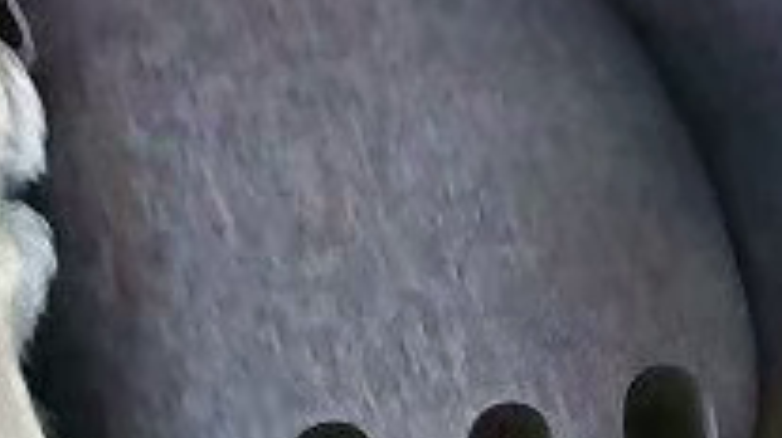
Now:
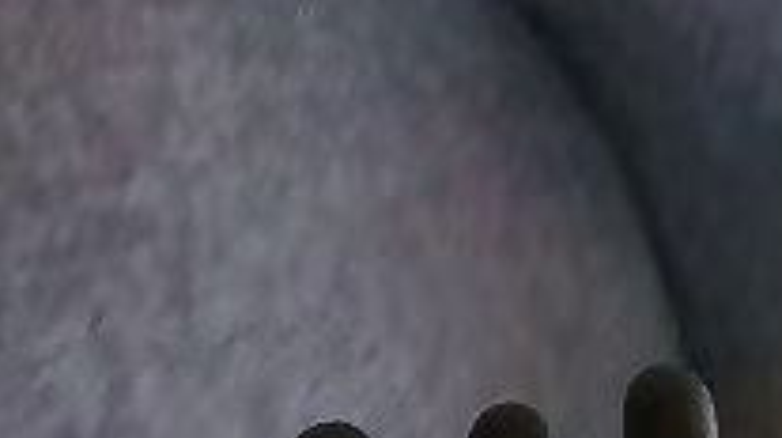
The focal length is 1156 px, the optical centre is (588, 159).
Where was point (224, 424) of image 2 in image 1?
[406, 247]
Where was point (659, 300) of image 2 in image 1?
[735, 273]
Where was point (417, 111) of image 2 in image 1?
[547, 69]
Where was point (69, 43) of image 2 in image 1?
out of view
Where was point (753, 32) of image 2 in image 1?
out of view
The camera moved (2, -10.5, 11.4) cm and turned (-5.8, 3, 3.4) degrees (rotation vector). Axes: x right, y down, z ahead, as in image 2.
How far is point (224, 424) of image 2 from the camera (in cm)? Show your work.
In image 1: (406, 247)
Lens distortion: small
With the camera's turn undone = (406, 247) rotated by (5.8, -3, -3.4) degrees = (346, 143)
Shift in y = 143 - 424 = -281 px
Pixels from centre = 143 - 159 = -16 px
Depth = (focal length × move down - pixels from centre × move ahead) / shift = (1156 × (-10.5) - (-16) × 11.4) / (-281) = (-12138 - (-182.4)) / (-281) = -11955.6 / (-281) = 42.5 cm
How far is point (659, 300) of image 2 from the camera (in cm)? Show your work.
In image 1: (735, 273)
Lens distortion: small
With the camera's turn undone = (735, 273) rotated by (5.8, -3, -3.4) degrees = (676, 148)
Shift in y = 148 - 300 = -152 px
Pixels from centre = 148 - 159 = -11 px
Depth = (focal length × move down - pixels from centre × move ahead) / shift = (1156 × (-10.5) - (-11) × 11.4) / (-152) = (-12138 - (-125.4)) / (-152) = -12012.6 / (-152) = 79.0 cm
